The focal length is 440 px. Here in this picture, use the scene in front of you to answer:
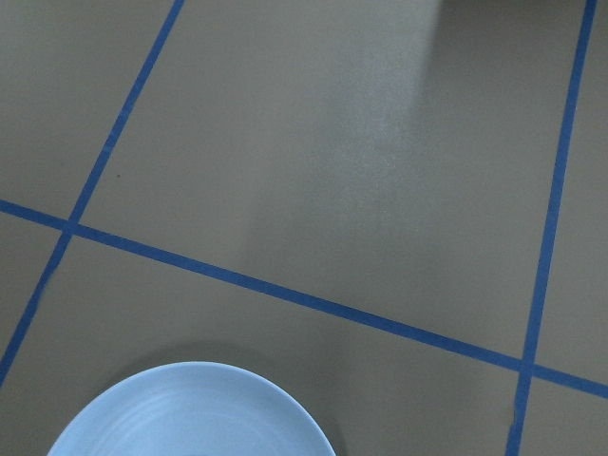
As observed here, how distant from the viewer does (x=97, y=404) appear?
325mm

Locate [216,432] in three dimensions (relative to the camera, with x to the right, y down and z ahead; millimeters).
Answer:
(-68, 158, 336)

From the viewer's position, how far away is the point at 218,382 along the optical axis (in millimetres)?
336

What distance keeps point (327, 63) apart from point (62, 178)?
0.879 feet

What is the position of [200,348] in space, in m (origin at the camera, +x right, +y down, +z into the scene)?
(-0.084, 0.099, 0.356)

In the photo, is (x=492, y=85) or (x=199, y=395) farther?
(x=492, y=85)

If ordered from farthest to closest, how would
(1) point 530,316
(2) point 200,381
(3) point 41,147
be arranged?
1. (3) point 41,147
2. (1) point 530,316
3. (2) point 200,381

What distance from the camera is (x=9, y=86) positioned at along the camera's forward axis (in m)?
0.418

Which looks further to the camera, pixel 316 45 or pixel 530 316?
pixel 316 45

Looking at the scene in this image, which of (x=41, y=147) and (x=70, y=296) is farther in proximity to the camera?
(x=41, y=147)

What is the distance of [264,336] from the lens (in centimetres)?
35.9

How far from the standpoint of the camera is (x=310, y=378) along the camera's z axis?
13.82 inches

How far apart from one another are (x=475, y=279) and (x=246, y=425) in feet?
0.722

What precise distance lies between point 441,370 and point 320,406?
0.101 m

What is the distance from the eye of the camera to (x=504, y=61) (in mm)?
428

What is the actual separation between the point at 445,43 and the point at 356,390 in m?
0.337

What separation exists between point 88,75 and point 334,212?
271mm

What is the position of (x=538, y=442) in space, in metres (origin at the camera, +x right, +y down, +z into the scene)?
(0.181, 0.167, 0.339)

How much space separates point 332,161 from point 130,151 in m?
0.185

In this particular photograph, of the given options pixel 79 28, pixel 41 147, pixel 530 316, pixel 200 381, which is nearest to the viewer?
pixel 200 381

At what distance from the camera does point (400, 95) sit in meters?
0.418

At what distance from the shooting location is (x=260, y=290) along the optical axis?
36.9cm

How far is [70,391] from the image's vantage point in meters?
0.346
